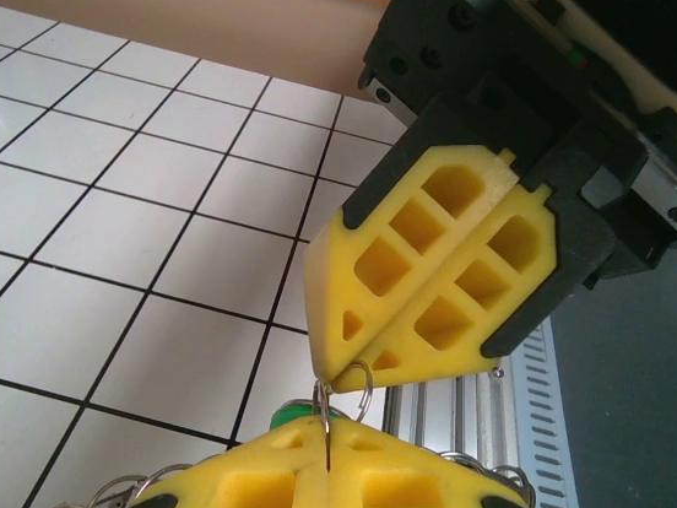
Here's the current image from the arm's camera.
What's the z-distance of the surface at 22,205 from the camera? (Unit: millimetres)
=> 413
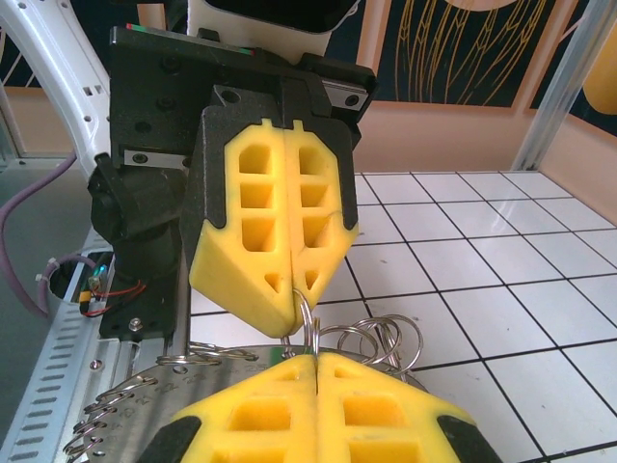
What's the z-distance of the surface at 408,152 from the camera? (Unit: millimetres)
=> 781
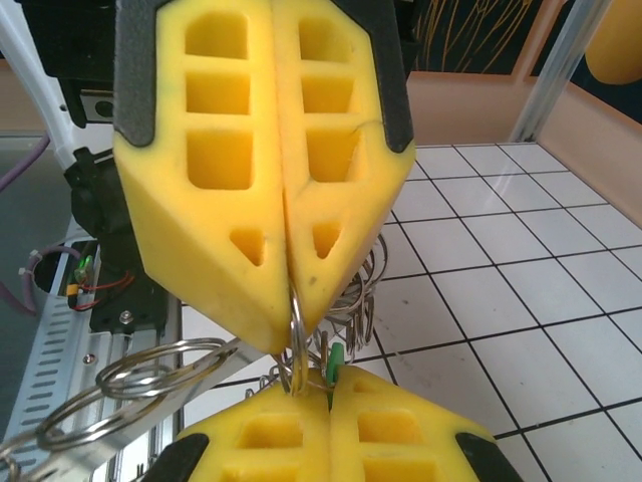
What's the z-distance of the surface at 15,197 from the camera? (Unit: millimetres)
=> 516
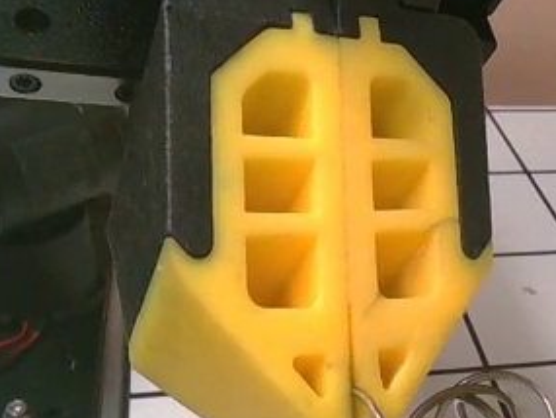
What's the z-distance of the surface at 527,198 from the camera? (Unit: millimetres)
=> 569
